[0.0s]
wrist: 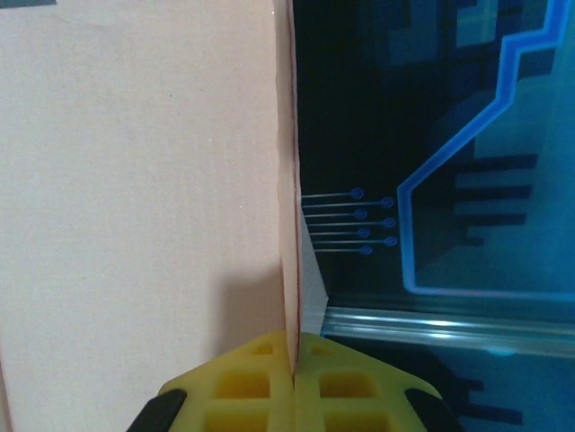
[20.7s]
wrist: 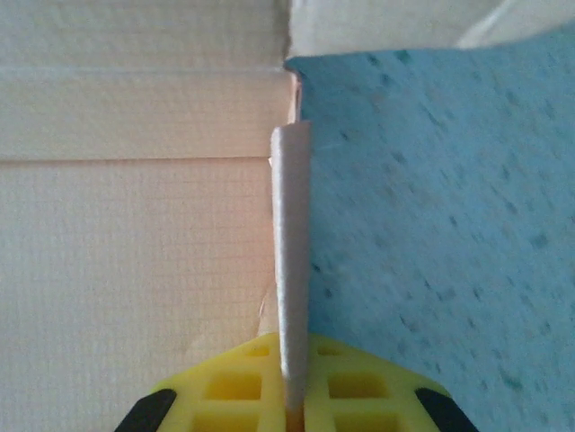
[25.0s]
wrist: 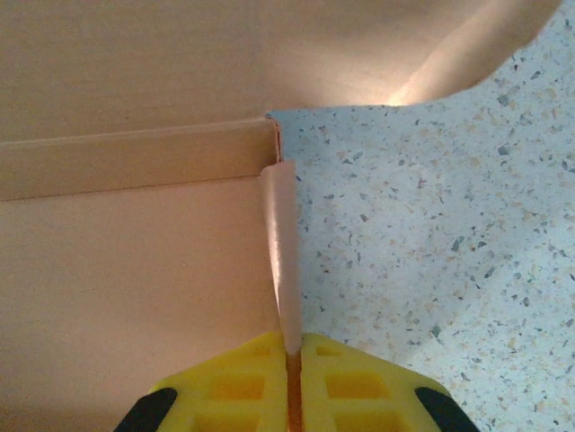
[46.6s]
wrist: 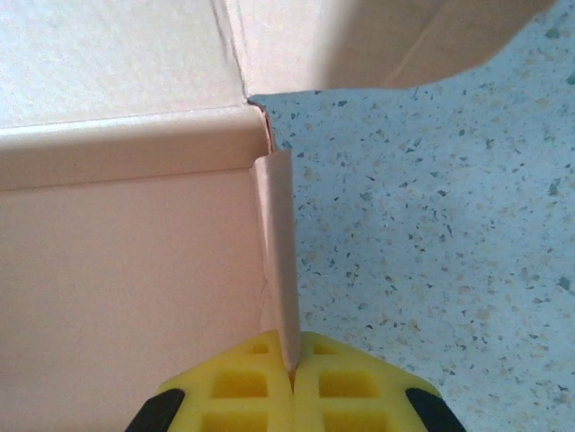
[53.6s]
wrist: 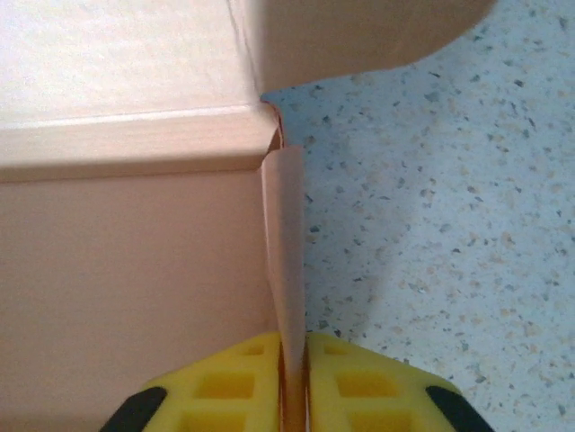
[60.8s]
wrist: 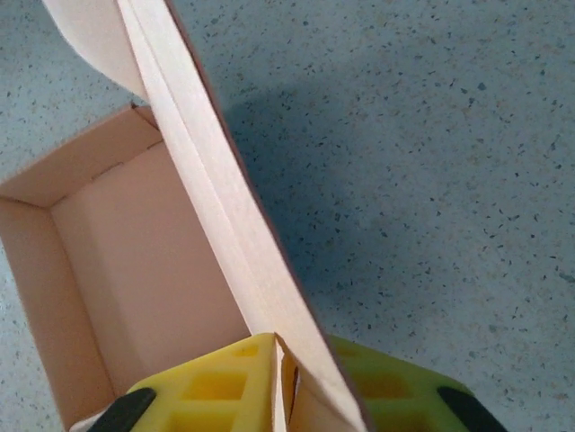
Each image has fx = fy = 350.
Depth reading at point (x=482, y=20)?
Approx. 19.2 cm.
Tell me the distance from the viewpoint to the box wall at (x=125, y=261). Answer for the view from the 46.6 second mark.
Approx. 11.3 cm.
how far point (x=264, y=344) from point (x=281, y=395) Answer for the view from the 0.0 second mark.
Approx. 2.0 cm.
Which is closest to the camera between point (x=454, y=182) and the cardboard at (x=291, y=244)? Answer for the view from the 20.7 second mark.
The cardboard at (x=291, y=244).
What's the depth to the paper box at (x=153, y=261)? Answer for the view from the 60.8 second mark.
Approx. 22.8 cm.
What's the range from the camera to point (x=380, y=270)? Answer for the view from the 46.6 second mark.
Approx. 13.7 cm.
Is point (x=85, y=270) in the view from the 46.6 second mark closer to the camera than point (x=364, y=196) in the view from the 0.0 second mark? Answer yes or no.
Yes.
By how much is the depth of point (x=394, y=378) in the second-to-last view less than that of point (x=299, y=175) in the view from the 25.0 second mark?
5.0 cm.
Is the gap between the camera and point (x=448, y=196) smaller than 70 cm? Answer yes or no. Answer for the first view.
Yes.
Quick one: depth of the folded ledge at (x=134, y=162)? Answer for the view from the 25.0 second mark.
Approx. 10.5 cm.
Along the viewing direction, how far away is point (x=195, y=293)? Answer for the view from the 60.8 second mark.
Approx. 22.1 cm.
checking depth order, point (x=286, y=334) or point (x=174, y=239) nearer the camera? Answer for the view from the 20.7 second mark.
Point (x=286, y=334).
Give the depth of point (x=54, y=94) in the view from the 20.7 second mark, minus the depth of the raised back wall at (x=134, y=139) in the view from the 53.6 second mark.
-2.2 cm.
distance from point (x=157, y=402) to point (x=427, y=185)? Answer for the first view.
Approx. 44.7 cm.
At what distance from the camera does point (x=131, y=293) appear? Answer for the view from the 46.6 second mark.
Approx. 11.3 cm.
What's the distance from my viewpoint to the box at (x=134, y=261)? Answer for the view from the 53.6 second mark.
Approx. 11.5 cm.
